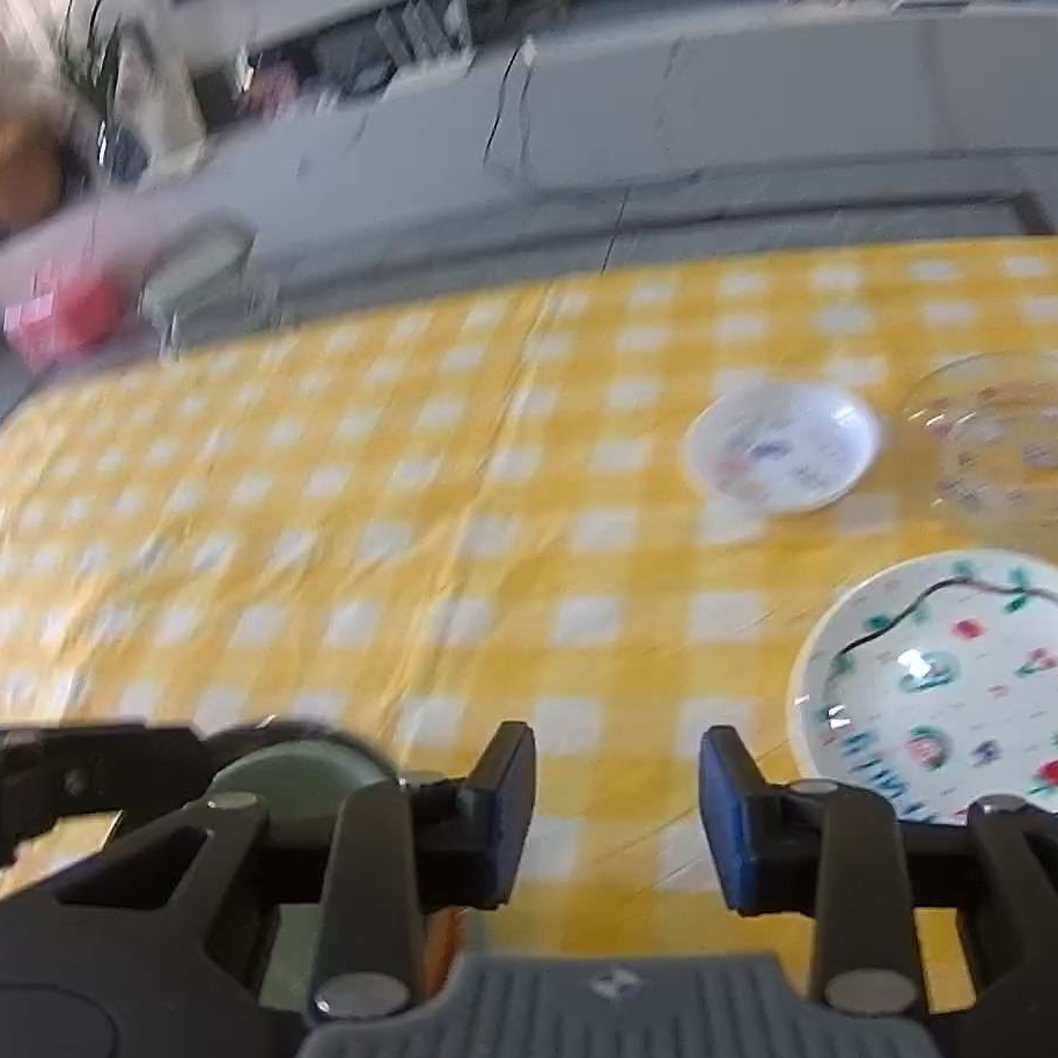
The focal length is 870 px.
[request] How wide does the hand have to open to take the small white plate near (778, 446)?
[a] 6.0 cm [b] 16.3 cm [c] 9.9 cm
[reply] c
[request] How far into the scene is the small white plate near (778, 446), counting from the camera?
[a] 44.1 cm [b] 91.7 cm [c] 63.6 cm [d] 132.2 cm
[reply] a
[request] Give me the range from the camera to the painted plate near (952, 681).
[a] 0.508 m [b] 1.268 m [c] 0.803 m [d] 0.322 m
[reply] d
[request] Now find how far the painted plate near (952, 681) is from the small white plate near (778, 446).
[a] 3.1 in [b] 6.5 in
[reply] b
